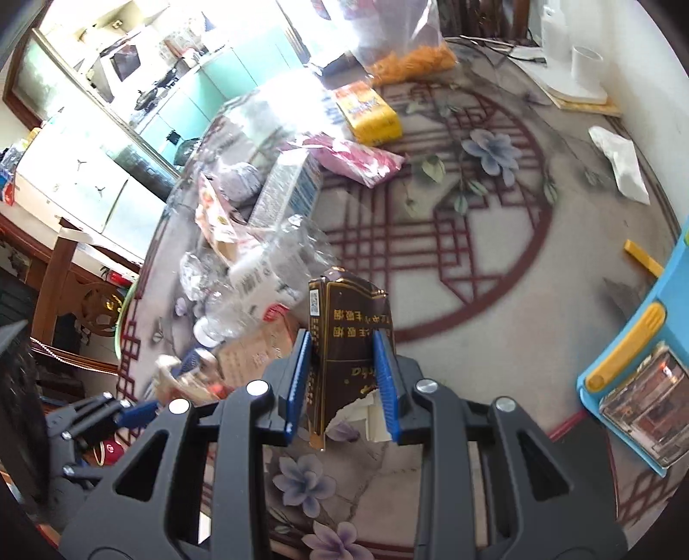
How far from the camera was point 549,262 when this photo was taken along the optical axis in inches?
7.23

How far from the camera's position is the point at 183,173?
508 millimetres

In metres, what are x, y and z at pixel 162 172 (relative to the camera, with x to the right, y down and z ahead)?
(-1.341, -0.722, 1.542)

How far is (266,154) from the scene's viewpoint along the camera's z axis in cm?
39.3

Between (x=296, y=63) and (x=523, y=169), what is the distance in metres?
2.645

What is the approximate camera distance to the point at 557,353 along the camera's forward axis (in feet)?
0.504

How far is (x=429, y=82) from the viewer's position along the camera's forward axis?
0.342m

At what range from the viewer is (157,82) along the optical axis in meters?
1.596

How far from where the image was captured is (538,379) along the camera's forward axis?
0.153 meters

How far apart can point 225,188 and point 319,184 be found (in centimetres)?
12.3

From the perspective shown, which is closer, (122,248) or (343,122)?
(343,122)

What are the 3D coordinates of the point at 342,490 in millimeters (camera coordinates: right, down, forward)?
(-1, 187, 167)

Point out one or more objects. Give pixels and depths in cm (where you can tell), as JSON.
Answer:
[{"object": "blue-and-yellow toy", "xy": [637, 358]}, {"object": "dark brown cigarette pack", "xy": [348, 336], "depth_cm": 11.7}, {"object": "pink packet", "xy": [358, 159], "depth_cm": 27.2}, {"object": "yellow box", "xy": [369, 114], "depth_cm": 28.4}, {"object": "crushed clear plastic bottle", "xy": [258, 276]}, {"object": "white tissue", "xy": [619, 163]}]

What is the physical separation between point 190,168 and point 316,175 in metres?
0.395

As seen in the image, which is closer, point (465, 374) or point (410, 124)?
point (465, 374)

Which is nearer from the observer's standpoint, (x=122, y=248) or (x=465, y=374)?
(x=465, y=374)

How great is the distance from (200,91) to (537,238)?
2.939 m

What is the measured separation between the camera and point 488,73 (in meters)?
0.312
